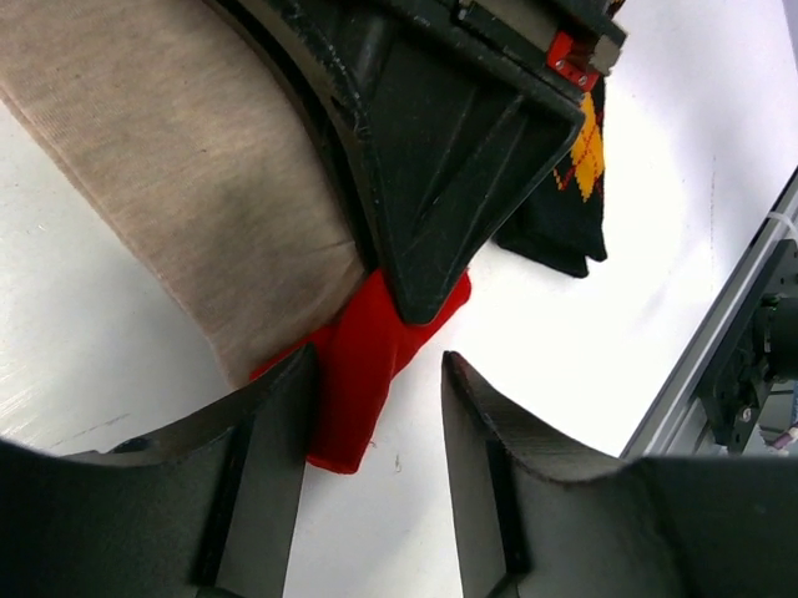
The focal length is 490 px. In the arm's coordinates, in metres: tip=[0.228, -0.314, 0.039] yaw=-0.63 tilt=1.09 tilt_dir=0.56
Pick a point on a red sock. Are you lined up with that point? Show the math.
Red sock: at (369, 345)
Going straight down, the gripper lands at: (372, 359)
Gap right in the image: about 0.001 m
Gap up in the image: about 0.004 m
Image right, in the arm's axes = (cos(yaw), sin(yaw)) = (cos(-0.63), sin(-0.63)) = (0.808, -0.589)
Image up, in the arm's axes = (-sin(yaw), cos(yaw)) = (0.589, 0.808)
Move = gap right * image right + gap up * image up = 0.001 * (0.808, -0.589) + 0.004 * (0.589, 0.808) = (0.003, 0.003) m
New position = tip + move = (0.228, -0.314) + (0.003, 0.003) = (0.231, -0.311) m
Length of the move = sqrt(0.003^2 + 0.003^2) = 0.004 m
Lined up (within 0.02 m)? 0.004 < 0.02, so yes
